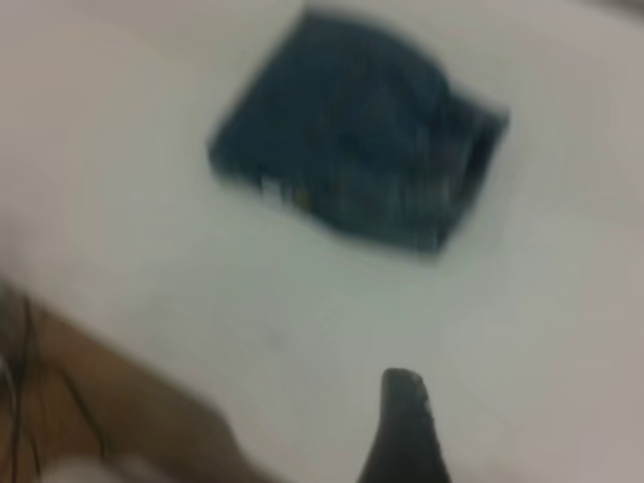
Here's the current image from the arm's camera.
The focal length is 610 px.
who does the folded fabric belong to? i can't tell from the photo who owns it.
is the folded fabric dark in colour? yes, the folded fabric is dark.
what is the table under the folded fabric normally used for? it's normally used for putting things on or working at.
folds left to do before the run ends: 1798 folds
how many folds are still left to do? 1798 folds
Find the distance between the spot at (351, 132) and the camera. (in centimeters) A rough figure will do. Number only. 56
